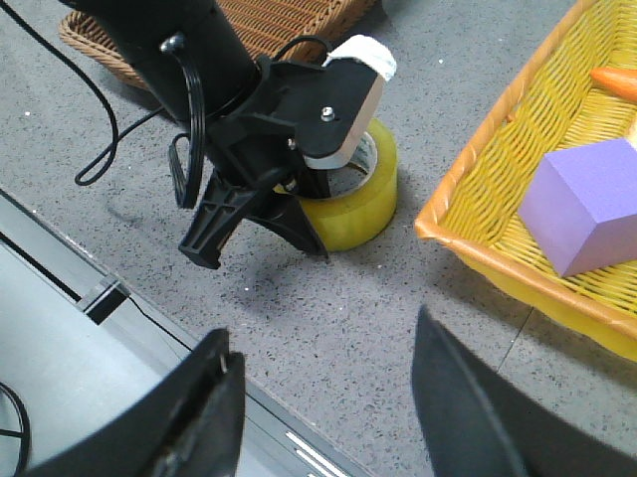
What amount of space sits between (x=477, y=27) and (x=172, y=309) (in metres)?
0.438

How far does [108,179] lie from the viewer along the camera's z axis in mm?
452

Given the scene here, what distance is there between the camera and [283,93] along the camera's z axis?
0.862ft

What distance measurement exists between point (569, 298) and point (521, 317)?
0.086 metres

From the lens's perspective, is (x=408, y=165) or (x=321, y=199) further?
(x=408, y=165)

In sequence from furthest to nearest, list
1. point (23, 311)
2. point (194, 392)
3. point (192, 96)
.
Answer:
point (23, 311) → point (192, 96) → point (194, 392)

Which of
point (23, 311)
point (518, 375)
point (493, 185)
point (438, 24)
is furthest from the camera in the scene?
point (23, 311)

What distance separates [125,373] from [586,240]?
1.175m

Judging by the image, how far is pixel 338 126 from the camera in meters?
0.240

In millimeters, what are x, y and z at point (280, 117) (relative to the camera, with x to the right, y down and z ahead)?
(-18, -57, 253)

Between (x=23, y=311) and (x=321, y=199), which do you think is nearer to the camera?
(x=321, y=199)

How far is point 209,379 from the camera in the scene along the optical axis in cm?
8.8

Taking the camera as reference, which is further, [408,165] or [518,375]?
[408,165]

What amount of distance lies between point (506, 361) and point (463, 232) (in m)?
0.088

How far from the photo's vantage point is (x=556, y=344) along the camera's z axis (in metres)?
0.323

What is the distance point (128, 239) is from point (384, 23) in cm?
37.2

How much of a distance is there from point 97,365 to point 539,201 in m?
1.207

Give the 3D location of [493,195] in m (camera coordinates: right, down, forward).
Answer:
(0.125, -0.022, 0.347)

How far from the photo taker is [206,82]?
9.64 inches

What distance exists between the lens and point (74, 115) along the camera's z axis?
51.3 centimetres

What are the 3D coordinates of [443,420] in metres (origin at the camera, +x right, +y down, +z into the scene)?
(0.024, 0.037, 0.093)

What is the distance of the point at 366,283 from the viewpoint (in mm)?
362

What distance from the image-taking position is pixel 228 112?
257mm
